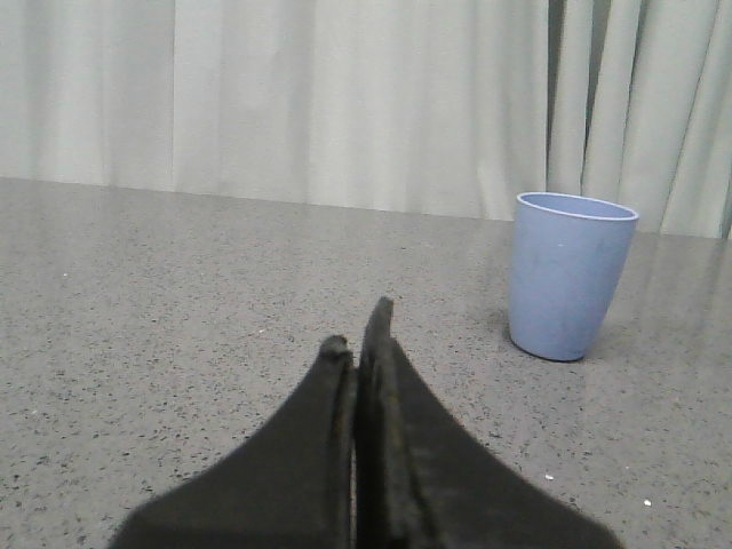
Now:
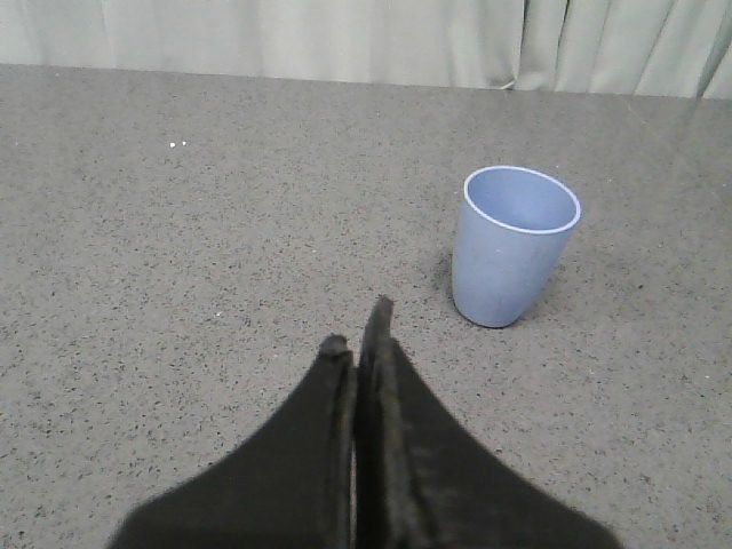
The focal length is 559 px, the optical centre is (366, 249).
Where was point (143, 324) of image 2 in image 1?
[181, 332]
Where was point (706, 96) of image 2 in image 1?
[729, 238]
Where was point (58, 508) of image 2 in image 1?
[63, 458]
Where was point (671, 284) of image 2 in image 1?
out of view
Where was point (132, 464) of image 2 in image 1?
[155, 430]
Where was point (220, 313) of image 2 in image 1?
[262, 331]
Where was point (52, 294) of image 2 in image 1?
[90, 308]
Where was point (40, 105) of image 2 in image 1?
[103, 205]
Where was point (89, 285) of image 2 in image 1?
[130, 305]
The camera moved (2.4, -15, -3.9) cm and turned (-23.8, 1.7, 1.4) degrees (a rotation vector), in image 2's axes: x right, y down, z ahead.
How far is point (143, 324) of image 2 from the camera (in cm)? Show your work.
In image 1: (181, 332)
Lens distortion: small
With the camera's turn undone = (181, 332) rotated by (23.8, -1.7, -1.4) degrees = (157, 100)
Parallax in y = 100 − 324 = -224 px
Pixels from centre = 100 − 249 = -149 px
Depth = (focal length × move down − pixels from centre × move ahead) ÷ parallax = (559 × (-15) − (-149) × (-3.9)) ÷ (-224) = (-8385 − 581.1) ÷ (-224) = -8966.1 ÷ (-224) = 40.0 cm
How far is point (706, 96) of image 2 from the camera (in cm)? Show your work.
In image 1: (729, 238)
Lens distortion: small
With the camera's turn undone = (729, 238) rotated by (23.8, -1.7, -1.4) degrees = (739, -18)
Parallax in y = -18 − 96 = -114 px
Pixels from centre = -18 − 249 = -267 px
Depth = (focal length × move down − pixels from centre × move ahead) ÷ parallax = (559 × (-15) − (-267) × (-3.9)) ÷ (-114) = (-8385 − 1041.3) ÷ (-114) = -9426.3 ÷ (-114) = 82.7 cm
